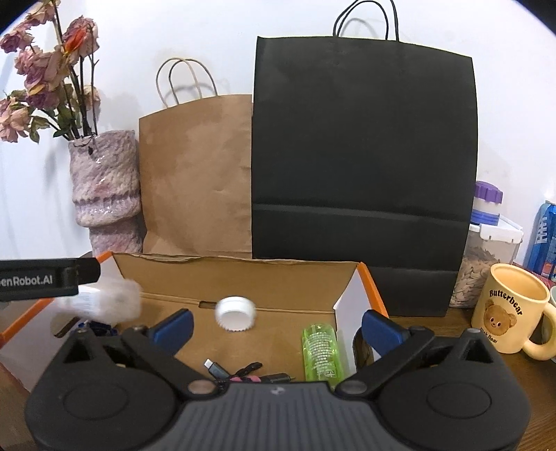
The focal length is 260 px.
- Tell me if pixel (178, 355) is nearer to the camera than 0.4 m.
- Yes
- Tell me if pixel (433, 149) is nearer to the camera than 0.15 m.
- No
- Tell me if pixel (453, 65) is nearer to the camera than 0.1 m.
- No
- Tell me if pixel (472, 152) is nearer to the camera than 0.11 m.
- No
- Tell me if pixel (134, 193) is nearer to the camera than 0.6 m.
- Yes
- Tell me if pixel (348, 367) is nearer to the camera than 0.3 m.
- Yes
